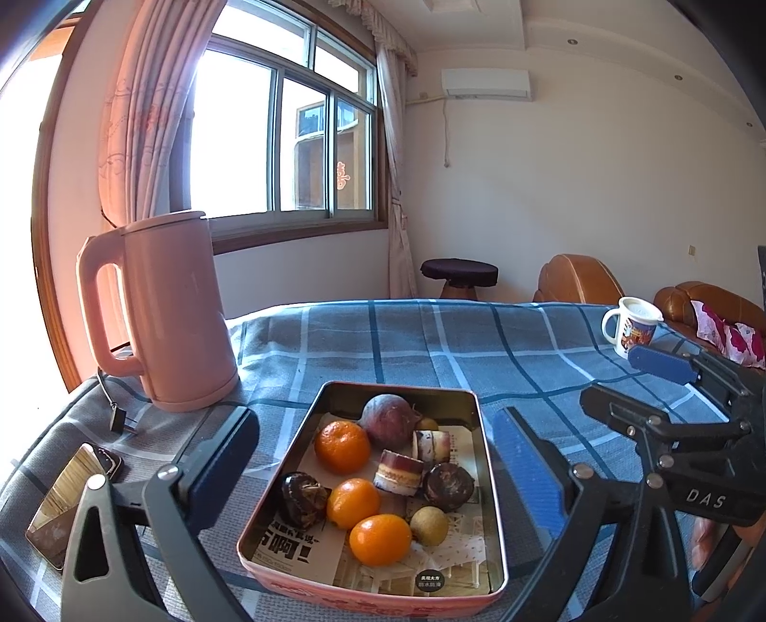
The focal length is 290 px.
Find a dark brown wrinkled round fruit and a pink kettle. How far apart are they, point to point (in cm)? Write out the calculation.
Dark brown wrinkled round fruit: pixel (389, 419), depth ≈ 23.8 cm
Pink kettle: pixel (182, 357), depth ≈ 28.3 cm
Offset across the image ≈ 23.7 cm
Depth offset = 28.3 - 23.8 = 4.5 cm
Distance = sqrt(offset across the image^2 + depth offset^2) = sqrt(23.7^2 + 4.5^2) = 24.1 cm
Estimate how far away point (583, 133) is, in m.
1.564
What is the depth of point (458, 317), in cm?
45.7
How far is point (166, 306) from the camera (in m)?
0.262
